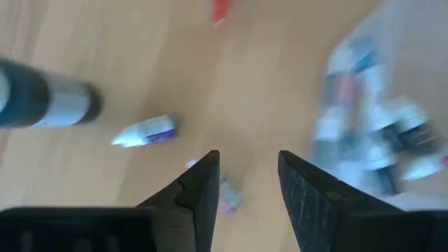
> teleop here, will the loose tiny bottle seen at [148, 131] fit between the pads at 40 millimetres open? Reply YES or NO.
YES.
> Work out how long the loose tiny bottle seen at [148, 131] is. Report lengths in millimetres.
50 millimetres.
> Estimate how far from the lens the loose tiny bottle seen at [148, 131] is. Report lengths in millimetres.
161 millimetres.
